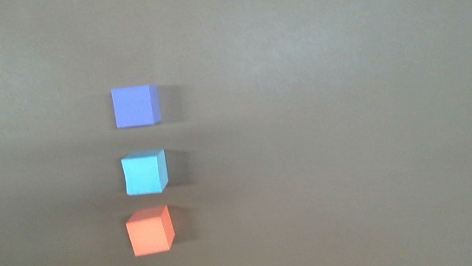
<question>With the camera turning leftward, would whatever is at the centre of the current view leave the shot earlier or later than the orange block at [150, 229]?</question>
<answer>earlier</answer>
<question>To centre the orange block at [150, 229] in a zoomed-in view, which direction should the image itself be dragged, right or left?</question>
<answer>right</answer>
